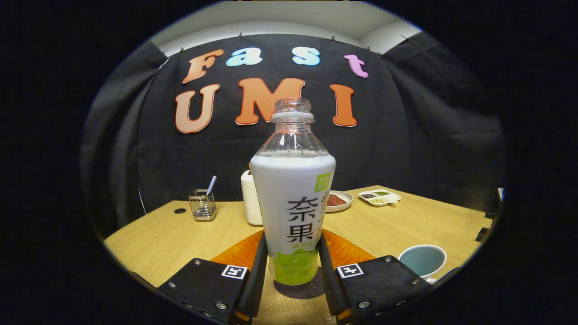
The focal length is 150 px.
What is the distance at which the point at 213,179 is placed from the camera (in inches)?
18.37

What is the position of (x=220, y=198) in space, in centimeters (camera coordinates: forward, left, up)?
(62.8, 34.5, -16.3)

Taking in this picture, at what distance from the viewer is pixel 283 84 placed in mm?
628

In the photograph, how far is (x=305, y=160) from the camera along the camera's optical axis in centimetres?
8.3

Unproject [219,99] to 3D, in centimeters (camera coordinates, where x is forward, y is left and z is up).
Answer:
(58.4, 36.0, 38.5)

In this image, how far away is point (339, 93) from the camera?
0.700 metres

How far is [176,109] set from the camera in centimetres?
55.2

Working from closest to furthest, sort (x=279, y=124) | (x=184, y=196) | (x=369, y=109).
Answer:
1. (x=279, y=124)
2. (x=184, y=196)
3. (x=369, y=109)

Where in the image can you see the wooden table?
(158, 244)

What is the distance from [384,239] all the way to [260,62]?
1011 mm

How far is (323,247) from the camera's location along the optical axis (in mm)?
104

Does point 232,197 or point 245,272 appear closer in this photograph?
point 245,272

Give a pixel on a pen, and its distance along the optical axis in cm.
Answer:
[211,185], 44.9 cm

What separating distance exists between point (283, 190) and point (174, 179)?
2.636 feet

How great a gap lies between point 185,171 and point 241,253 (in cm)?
71.4

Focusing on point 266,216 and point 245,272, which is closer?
point 245,272

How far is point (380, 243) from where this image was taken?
0.789 ft

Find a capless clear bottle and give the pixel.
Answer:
(293, 199)

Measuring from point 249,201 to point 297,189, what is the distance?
0.318m

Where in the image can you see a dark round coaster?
[311, 291]

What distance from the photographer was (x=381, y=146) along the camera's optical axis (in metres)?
0.788

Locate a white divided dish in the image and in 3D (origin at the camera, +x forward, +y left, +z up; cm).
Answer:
(379, 197), at (48.9, -32.8, -12.6)

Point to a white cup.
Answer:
(422,261)
